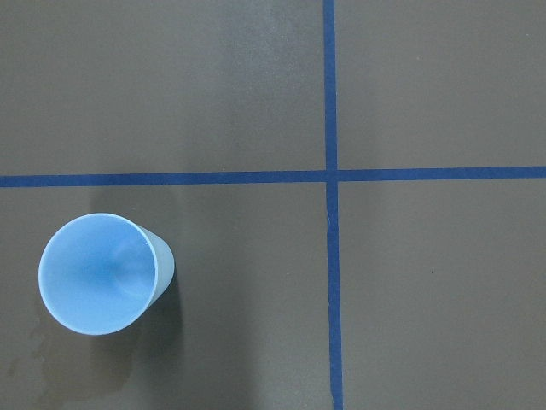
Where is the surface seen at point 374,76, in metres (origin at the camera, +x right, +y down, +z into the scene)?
(0.089, -0.112, 0.346)

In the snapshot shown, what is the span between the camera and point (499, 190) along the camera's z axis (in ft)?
1.113

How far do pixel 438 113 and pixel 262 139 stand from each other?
6.11 inches

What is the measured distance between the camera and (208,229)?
0.337m

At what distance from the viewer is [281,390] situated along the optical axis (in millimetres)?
327

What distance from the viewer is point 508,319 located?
33.2 cm

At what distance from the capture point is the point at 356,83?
13.60 inches

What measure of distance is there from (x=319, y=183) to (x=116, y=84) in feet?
0.648

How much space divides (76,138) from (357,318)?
11.26 inches

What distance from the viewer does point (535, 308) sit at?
33.2cm

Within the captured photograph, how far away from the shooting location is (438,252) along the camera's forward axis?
0.335 m

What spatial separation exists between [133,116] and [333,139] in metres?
0.176

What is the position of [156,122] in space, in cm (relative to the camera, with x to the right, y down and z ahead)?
(-10.2, -7.0, 34.3)

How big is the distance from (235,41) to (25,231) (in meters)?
0.245

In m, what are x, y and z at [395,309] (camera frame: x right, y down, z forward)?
(0.103, 0.089, 0.332)

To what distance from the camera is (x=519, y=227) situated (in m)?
0.337

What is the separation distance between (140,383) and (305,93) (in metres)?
0.283

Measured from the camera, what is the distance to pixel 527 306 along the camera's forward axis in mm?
332
